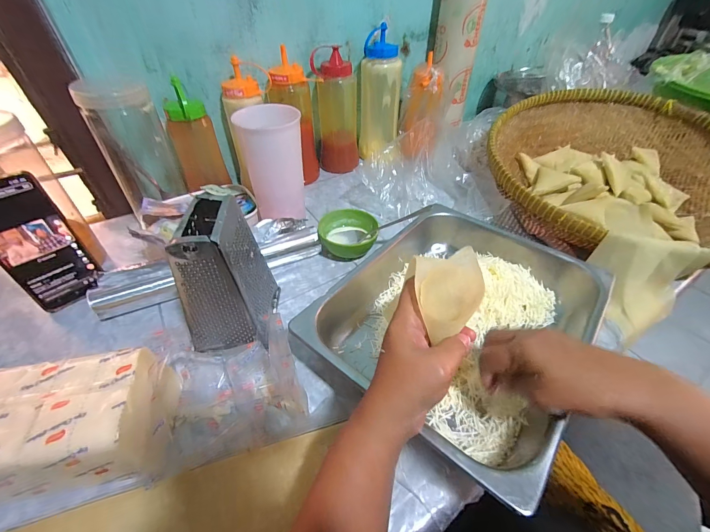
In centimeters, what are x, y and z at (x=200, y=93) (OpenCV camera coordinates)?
(-25.9, -28.8, 53.0)

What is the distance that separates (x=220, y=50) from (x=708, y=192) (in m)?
0.887

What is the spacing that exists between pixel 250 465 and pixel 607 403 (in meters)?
0.290

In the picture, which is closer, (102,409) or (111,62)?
(102,409)

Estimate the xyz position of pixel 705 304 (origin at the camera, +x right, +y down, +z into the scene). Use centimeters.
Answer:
(155.3, 17.2, 140.5)

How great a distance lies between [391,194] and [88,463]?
0.496 m

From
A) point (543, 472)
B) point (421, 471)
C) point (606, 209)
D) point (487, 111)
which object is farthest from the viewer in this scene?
point (487, 111)

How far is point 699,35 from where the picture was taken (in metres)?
1.311

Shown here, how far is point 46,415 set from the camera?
253 mm

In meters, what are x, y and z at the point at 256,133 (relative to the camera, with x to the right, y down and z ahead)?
(-0.127, -0.171, 0.409)

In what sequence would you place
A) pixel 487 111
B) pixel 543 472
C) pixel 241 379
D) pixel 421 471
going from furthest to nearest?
pixel 487 111 > pixel 241 379 > pixel 421 471 > pixel 543 472

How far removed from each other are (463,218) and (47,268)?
0.558 meters

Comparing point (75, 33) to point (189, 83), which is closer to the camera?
point (75, 33)

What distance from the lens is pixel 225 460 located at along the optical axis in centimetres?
28.6

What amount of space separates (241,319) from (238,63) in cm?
42.1

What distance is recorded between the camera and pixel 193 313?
33.3cm

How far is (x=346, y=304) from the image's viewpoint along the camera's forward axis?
0.412 m

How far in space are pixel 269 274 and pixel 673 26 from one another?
1.850 meters

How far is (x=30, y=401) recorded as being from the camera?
260mm

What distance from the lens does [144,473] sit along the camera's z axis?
0.258m

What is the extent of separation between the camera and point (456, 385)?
0.349 meters

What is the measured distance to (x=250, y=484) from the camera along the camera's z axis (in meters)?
0.271

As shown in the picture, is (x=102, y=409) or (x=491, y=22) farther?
(x=491, y=22)
